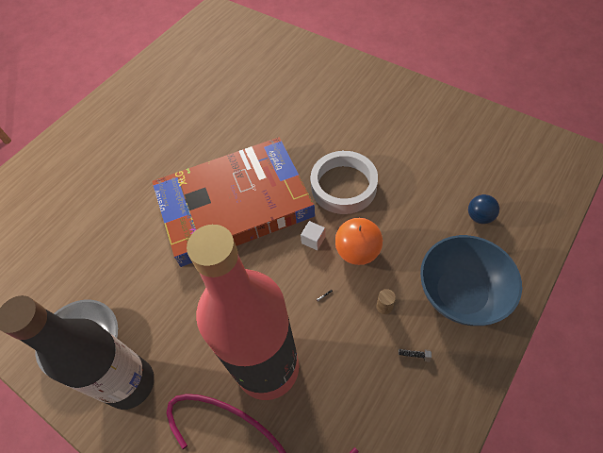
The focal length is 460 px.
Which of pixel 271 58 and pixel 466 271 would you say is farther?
pixel 271 58

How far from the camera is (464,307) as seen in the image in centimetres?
57.2

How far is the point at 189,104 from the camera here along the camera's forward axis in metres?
0.79

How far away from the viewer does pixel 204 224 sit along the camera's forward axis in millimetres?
627

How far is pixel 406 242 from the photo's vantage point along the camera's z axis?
0.63 meters

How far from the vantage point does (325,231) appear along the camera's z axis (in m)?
0.63

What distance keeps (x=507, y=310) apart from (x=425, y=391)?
132mm

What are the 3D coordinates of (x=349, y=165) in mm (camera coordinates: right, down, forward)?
(72, -92, 697)

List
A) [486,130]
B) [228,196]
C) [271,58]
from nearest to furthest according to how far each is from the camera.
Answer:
[228,196] < [486,130] < [271,58]

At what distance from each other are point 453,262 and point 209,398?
13.53 inches

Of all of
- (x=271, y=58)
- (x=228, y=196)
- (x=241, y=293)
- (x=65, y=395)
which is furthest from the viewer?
(x=271, y=58)

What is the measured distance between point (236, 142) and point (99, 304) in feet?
1.04

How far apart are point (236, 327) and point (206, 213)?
0.31m

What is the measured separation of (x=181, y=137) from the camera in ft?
2.46

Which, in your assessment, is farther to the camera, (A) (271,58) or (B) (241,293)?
(A) (271,58)

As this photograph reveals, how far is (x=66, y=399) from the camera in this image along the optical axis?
21.48 inches

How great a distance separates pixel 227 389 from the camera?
1.775ft

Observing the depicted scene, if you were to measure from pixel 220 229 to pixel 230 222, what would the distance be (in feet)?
1.08

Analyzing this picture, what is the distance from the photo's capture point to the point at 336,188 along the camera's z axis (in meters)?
0.68

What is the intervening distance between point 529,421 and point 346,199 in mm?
941

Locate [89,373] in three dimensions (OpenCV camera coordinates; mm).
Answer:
(-193, 134, 422)

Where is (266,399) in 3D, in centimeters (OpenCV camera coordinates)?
(-4.0, 19.8, 52.9)
